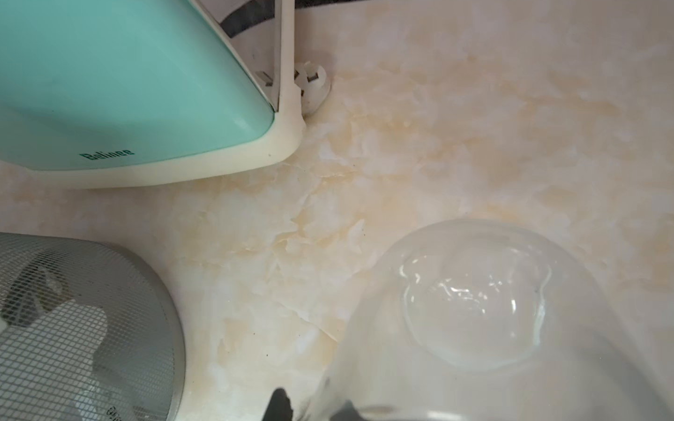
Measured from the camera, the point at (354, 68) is 275 mm away.
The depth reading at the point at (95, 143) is 205 mm.
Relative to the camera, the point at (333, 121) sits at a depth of 273 mm.
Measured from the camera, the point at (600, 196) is 238 mm away.
